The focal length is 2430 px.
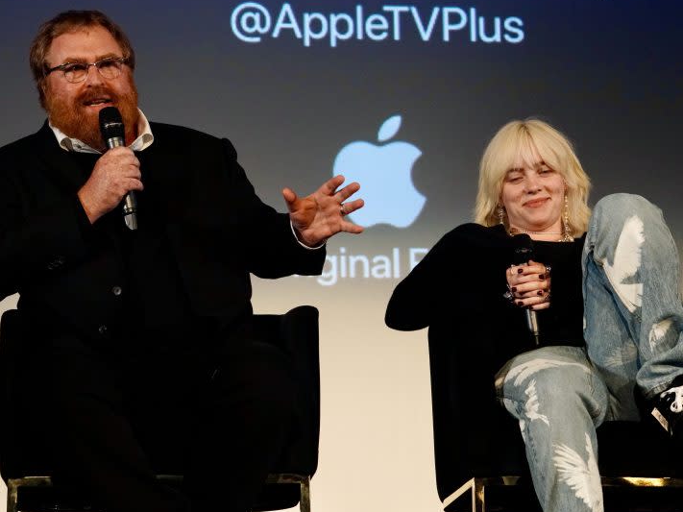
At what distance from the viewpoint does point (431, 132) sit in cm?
789

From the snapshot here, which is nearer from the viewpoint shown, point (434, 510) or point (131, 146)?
point (131, 146)

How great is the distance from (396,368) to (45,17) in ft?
5.20

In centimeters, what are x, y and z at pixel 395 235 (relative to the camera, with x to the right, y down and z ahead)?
(17, -6, 782)

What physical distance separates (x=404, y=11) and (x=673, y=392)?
345cm

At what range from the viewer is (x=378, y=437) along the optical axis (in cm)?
746

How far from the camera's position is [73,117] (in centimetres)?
561

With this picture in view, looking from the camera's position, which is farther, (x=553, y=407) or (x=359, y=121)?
(x=359, y=121)

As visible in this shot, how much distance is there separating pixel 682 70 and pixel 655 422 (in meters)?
3.23

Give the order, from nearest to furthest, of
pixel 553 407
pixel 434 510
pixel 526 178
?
pixel 553 407
pixel 526 178
pixel 434 510

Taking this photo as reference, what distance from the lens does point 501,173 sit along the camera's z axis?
6201 mm

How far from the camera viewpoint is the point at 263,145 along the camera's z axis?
7804 mm

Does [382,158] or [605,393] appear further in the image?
[382,158]

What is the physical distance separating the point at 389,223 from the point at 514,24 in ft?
2.71

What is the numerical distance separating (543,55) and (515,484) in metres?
3.12

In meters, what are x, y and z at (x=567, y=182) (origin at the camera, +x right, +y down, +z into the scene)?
(0.58, -0.19, 6.25)

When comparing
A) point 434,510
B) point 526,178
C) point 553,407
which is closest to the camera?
point 553,407

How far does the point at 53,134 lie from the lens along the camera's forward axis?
5.68 metres

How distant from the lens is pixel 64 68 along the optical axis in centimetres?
567

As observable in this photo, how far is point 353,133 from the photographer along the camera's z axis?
784 centimetres

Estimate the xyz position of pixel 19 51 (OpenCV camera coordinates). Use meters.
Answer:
(-1.03, -0.65, 7.76)

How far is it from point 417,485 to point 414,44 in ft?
4.96

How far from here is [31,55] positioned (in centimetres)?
584
